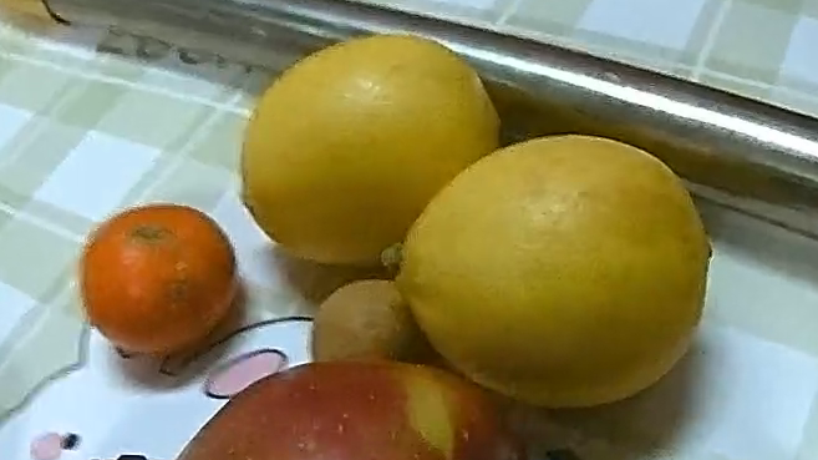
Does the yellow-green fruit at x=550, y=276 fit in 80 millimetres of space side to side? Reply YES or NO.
YES
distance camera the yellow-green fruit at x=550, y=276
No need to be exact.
about 167 millimetres
